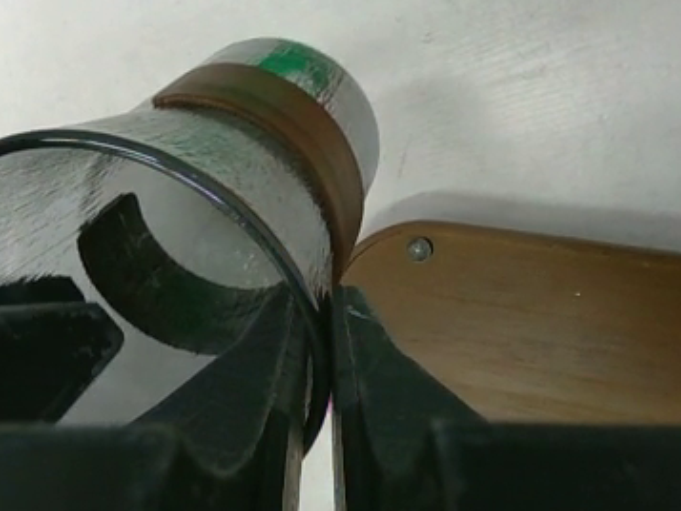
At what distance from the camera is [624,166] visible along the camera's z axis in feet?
1.096

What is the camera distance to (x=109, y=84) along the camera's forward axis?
408mm

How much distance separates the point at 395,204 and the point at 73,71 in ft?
0.651

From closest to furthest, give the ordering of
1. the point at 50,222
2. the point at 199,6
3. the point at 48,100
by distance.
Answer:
the point at 50,222 < the point at 199,6 < the point at 48,100

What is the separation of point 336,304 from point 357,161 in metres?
0.057

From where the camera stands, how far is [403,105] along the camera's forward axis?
0.360m

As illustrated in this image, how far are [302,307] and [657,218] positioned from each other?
0.838 feet

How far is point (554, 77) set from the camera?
337 mm

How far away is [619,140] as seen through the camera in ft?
1.093

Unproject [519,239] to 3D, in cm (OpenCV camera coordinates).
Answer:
(7.8, -0.7, 32.9)

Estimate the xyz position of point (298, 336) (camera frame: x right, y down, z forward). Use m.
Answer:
(-0.006, 0.012, 0.117)

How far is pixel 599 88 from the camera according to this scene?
1.089ft

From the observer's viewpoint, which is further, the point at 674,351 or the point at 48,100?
the point at 48,100

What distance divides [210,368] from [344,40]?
292 mm

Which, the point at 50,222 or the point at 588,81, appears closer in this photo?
the point at 50,222

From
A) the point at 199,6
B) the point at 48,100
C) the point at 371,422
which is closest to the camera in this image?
the point at 371,422

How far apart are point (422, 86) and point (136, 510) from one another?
337 mm

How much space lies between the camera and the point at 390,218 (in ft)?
1.215

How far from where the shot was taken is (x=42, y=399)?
15.6 centimetres

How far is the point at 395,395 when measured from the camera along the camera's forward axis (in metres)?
0.089

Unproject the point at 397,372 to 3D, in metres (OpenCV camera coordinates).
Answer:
(0.007, 0.015, 0.097)

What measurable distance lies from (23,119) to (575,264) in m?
0.314

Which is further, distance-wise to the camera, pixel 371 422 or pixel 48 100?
pixel 48 100
